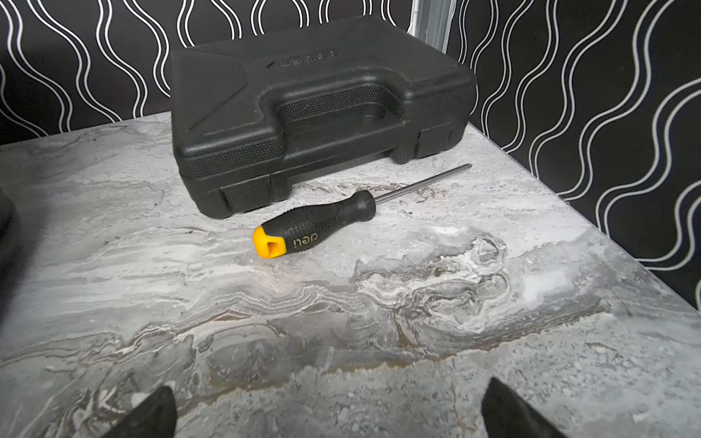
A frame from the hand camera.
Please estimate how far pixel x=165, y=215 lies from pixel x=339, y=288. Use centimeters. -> 15.4 centimeters
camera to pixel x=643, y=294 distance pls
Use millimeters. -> 196 millimeters
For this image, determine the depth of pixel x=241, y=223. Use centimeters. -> 23.7 centimeters
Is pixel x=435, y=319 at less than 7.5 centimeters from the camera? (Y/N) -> N
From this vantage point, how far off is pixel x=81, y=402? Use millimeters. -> 150 millimeters
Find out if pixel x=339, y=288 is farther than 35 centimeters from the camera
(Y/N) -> N
